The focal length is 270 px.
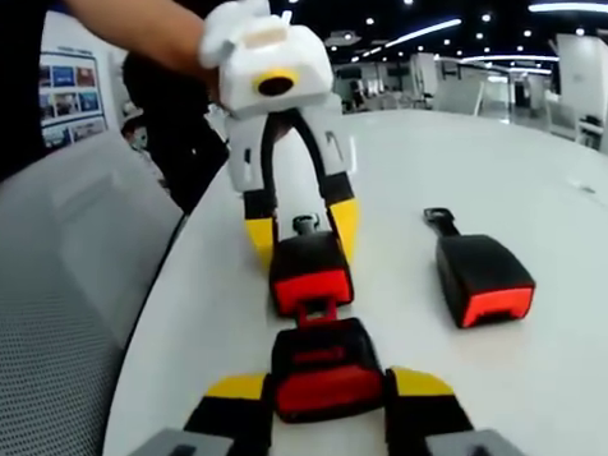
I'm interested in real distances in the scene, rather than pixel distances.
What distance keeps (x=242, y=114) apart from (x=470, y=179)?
31.6 cm

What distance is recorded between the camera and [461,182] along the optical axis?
1.056 ft

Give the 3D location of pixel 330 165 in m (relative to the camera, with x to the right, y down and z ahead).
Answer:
(0.019, -0.046, 0.195)

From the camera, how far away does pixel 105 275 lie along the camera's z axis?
8.18 inches

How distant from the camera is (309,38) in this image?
0.451ft

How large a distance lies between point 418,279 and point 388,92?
20.306 feet

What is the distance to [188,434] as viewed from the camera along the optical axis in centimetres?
5.3

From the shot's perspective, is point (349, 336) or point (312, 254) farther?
point (312, 254)

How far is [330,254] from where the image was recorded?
0.551 ft

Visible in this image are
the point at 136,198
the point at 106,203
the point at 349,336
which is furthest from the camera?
the point at 136,198

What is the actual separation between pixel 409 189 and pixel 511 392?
273 millimetres

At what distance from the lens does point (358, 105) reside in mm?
5483

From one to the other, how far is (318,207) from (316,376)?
0.237 m

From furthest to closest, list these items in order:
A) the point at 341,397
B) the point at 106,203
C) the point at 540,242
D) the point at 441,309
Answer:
the point at 106,203 > the point at 540,242 > the point at 441,309 > the point at 341,397

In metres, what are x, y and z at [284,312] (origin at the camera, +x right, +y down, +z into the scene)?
(-0.012, 0.051, 0.159)

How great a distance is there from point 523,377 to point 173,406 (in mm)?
190

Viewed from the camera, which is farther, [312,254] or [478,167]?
[478,167]

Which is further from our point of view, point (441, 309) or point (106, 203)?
point (106, 203)

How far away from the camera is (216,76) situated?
18.9cm

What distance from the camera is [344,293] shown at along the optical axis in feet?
0.507

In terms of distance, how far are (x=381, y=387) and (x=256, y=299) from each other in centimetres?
11.6

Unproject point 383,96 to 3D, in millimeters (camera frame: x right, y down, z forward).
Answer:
(1682, -2916, 5229)

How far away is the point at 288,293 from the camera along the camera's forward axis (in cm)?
15.4
